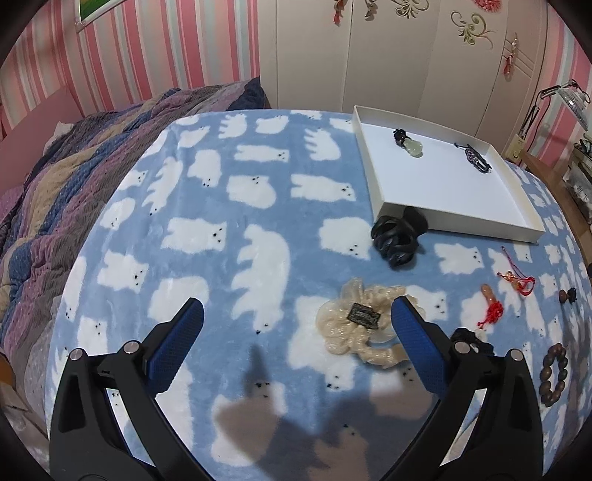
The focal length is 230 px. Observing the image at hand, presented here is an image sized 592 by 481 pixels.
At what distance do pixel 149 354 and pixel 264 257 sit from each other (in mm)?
148

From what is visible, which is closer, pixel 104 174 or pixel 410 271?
pixel 410 271

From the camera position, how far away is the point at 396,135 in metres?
0.322

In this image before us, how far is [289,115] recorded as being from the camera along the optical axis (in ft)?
1.210

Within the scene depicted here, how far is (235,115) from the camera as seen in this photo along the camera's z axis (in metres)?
0.370

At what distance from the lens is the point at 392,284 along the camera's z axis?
7.63 inches

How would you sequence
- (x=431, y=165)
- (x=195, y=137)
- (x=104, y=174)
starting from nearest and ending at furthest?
(x=431, y=165) < (x=195, y=137) < (x=104, y=174)

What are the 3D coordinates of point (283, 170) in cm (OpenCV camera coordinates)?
(-1.5, -8.1, 27.7)

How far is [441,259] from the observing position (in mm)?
210

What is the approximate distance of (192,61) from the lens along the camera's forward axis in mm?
1212

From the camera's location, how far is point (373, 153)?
0.310 metres

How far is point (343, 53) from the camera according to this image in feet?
2.465

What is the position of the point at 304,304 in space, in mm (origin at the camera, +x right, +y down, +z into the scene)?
(7, 56, 182)

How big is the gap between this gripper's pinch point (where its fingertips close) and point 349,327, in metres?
0.057

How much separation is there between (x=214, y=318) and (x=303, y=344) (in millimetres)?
75

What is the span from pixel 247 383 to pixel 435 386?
0.133 meters

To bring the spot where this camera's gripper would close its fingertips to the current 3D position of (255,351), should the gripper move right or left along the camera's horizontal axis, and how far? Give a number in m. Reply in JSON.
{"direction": "left", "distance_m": 0.030}

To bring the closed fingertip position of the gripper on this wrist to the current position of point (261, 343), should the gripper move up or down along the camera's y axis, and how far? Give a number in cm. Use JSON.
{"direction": "down", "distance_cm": 4.8}

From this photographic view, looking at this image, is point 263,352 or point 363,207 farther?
point 363,207

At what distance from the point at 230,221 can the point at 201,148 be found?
0.160 m

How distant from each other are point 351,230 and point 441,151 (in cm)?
28.2

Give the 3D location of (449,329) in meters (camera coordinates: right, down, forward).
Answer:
(0.144, 0.088, 0.165)

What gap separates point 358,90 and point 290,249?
3.353 feet

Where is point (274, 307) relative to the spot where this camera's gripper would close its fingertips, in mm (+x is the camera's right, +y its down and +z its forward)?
(-17, 23, 49)

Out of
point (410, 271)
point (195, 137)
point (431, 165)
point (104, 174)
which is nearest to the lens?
point (410, 271)

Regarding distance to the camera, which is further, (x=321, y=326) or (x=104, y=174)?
(x=104, y=174)

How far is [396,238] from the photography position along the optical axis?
0.192 meters
